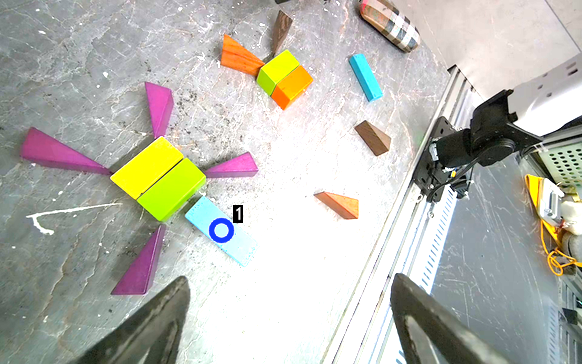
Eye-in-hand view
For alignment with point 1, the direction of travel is left.
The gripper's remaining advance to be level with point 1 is 12 cm.
